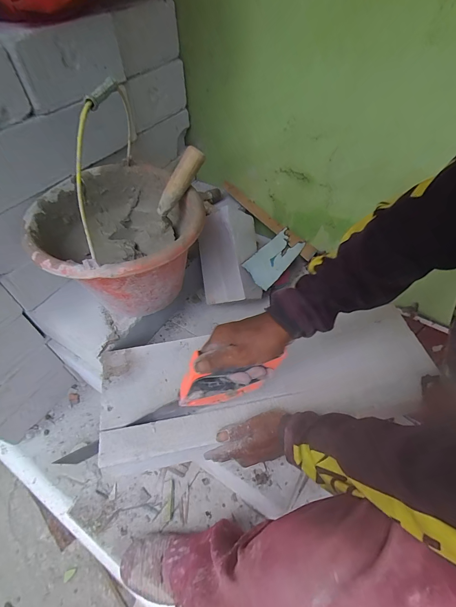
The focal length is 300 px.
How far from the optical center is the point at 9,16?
35.2cm

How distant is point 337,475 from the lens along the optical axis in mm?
340

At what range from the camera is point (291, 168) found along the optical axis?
739mm

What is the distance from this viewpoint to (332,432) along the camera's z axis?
362 millimetres

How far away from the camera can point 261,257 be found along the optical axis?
0.682 metres

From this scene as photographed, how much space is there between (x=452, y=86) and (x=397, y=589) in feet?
2.329

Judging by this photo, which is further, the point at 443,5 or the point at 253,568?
the point at 443,5

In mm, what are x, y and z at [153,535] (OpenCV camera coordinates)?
(-151, 467, 604)

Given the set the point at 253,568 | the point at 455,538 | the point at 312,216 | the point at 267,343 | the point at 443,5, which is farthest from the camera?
the point at 312,216

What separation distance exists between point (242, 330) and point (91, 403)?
618 mm

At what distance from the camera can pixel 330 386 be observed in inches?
20.53

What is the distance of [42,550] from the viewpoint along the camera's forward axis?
1.073m

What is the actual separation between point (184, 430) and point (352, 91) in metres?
0.675

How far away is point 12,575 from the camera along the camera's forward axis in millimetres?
1026

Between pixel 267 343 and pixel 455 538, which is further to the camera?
pixel 267 343

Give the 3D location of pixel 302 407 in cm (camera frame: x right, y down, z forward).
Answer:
(12.7, 17.6, 50.7)

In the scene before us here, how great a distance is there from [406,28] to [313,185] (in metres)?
0.305

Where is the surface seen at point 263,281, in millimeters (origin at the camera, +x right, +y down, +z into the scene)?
(73, -46, 621)

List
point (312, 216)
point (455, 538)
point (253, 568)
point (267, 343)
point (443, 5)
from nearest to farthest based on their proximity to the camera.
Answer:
point (455, 538) → point (253, 568) → point (267, 343) → point (443, 5) → point (312, 216)

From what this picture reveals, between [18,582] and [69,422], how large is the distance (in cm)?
75.9

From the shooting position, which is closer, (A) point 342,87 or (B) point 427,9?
(B) point 427,9

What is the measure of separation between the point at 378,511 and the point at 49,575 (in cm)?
130.1

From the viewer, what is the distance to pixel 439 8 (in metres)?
0.464
